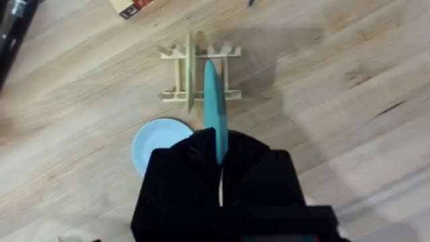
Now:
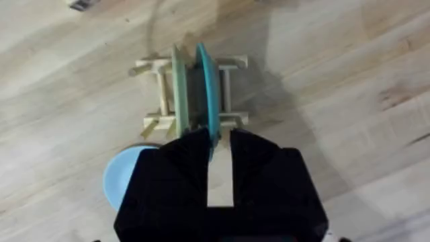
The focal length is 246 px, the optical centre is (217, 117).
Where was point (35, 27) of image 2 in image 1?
[92, 32]
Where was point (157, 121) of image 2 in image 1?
[172, 97]
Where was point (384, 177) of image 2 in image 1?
[360, 145]
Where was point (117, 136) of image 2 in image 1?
[144, 111]
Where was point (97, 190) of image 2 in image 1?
[126, 157]
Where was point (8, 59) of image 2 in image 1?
[71, 55]
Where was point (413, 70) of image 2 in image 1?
[370, 56]
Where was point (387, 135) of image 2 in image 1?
[357, 108]
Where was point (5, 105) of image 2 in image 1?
[65, 88]
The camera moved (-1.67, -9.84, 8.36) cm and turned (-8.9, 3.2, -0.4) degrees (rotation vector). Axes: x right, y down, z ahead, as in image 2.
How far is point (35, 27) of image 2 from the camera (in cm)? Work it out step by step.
Match in image 1: (92, 32)
Lens distortion: small
With the camera's turn undone = (92, 32) rotated by (8.9, -3.2, 0.4) degrees = (65, -18)
Disparity in y = -18 - 27 = -45 px
Pixels from centre = -18 - 117 = -135 px
Depth = (focal length · move down - pixels from centre · move ahead) / disparity = (246 · (-9.84) - (-135) · 8.36) / (-45) = (-2420.64 - (-1128.6)) / (-45) = -1292.04 / (-45) = 28.7 cm
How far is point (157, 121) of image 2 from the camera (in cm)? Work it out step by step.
Match in image 1: (172, 97)
Lens distortion: small
With the camera's turn undone = (172, 97) rotated by (8.9, -3.2, 0.4) degrees = (157, 57)
Disparity in y = 57 - 121 = -64 px
Pixels from centre = 57 - 117 = -60 px
Depth = (focal length · move down - pixels from centre · move ahead) / disparity = (246 · (-9.84) - (-60) · 8.36) / (-64) = (-2420.64 - (-501.6)) / (-64) = -1919.04 / (-64) = 30.0 cm
